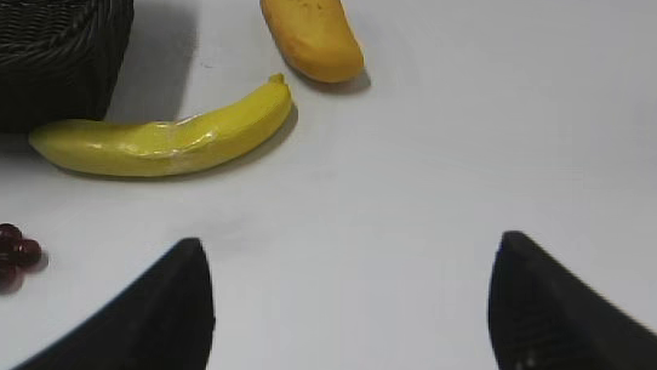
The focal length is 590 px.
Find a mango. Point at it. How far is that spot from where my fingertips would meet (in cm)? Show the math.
Where the fingertips would meet: pixel (354, 285), depth ~ 12.1 cm
Mango: pixel (310, 27), depth ~ 44.1 cm
Forward = object depth - fingertip depth = 44.1 - 12.1 = 32.0 cm
Right of the fingertips ~ -3.5 cm
Down from the fingertips ~ -12.4 cm
Total distance = sqrt(forward**2 + right**2 + down**2) = sqrt(32.0**2 + (-3.5)**2 + (-12.4)**2) = 34.5 cm
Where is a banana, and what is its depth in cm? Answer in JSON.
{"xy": [164, 135], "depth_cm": 38.9}
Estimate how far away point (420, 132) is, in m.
0.434
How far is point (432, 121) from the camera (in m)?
0.441
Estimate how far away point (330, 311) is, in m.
0.346
